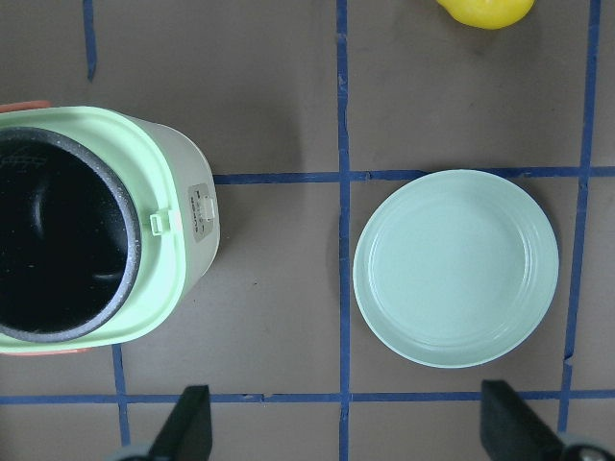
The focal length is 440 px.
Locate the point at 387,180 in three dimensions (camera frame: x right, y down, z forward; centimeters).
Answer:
(7.5, -4.8, 44.9)

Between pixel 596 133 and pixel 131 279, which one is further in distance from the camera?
pixel 596 133

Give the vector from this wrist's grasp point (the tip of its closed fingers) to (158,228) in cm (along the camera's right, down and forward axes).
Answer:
(-11.1, -6.0, 12.8)

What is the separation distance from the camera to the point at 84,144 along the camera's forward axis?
277 millimetres

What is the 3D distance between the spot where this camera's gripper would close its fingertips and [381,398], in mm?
358

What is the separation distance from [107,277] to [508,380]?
16.74 inches

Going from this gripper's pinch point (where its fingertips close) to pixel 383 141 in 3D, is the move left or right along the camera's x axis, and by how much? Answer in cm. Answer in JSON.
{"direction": "right", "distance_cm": 6.0}

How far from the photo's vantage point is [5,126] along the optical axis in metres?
0.28

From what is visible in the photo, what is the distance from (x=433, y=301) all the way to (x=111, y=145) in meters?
0.34

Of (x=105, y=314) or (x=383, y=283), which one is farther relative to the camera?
(x=383, y=283)

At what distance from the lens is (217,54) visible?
1.416 ft

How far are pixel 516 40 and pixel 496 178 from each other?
13.3 cm

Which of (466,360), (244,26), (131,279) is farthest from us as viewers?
(466,360)

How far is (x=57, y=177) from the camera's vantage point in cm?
38.4

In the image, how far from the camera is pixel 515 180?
0.45 meters

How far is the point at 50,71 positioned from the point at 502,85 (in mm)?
444

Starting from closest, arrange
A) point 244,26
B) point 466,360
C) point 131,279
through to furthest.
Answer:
point 131,279
point 244,26
point 466,360

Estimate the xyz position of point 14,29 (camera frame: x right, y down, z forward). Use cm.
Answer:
(-29.2, -19.4, 43.0)

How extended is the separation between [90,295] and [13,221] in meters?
0.09

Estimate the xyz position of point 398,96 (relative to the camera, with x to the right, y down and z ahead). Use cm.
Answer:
(8.3, -12.9, 43.6)

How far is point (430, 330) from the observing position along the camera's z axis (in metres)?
0.47

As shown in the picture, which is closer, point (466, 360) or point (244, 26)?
point (244, 26)

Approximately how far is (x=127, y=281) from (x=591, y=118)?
44.4cm

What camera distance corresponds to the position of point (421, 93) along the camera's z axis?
1.426 feet

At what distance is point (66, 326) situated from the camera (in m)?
0.30

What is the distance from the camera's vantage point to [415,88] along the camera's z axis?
43.4 centimetres

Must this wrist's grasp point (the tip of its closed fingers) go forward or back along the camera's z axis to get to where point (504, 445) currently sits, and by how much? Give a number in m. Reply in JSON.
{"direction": "back", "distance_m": 0.030}
